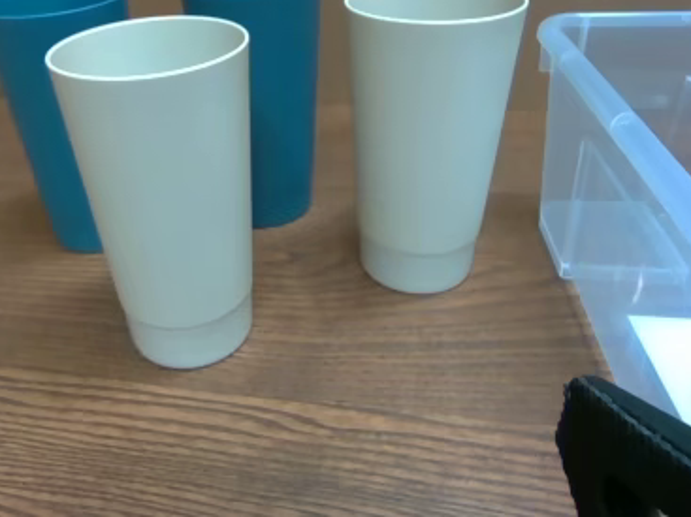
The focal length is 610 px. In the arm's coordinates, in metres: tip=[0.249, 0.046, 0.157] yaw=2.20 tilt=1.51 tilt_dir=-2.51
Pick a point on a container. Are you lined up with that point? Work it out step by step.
Container: at (659, 83)
Where the gripper would land if lowered vertically: below the picture
Offset right in the picture ≈ 0.238 m
Offset up in the picture ≈ 0.290 m
Picture right, in the arm's axes = (cos(yaw), sin(yaw)) = (cos(2.20), sin(2.20)) = (-0.589, 0.808)
Picture up, in the arm's axes = (-sin(yaw), cos(yaw)) = (-0.808, -0.589)
Move = offset right × picture right + offset up × picture up = 0.238 × (-0.589, 0.808) + 0.290 × (-0.808, -0.589) = (-0.375, 0.021) m
Goal = tip + move = (0.249, 0.046) + (-0.375, 0.021) = (-0.126, 0.067) m
Length of the move = √((-0.375)² + 0.021²) = 0.376 m
Lined up (within 0.02 m)? 0.376 ≥ 0.02, so no
